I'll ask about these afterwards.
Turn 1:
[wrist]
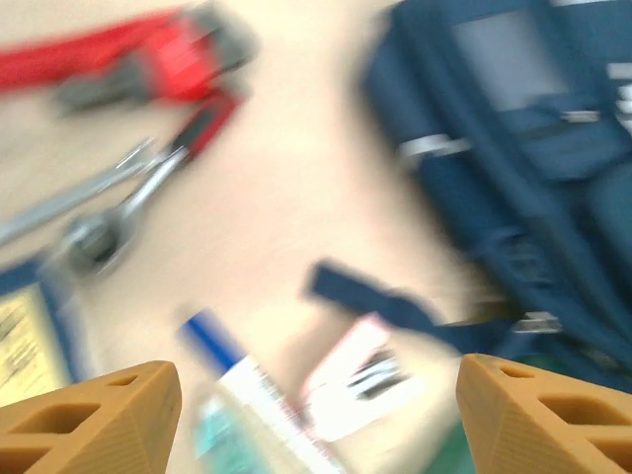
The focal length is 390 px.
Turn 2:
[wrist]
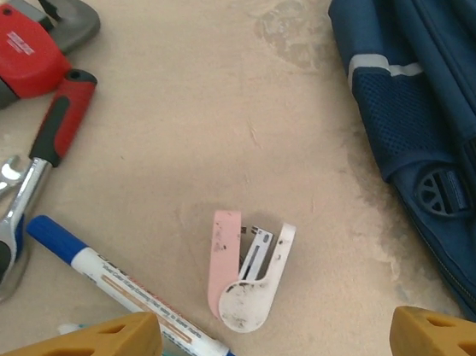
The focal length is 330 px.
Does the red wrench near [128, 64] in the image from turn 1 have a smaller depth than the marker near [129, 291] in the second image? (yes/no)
no
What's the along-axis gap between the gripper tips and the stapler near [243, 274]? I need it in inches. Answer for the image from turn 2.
3.0
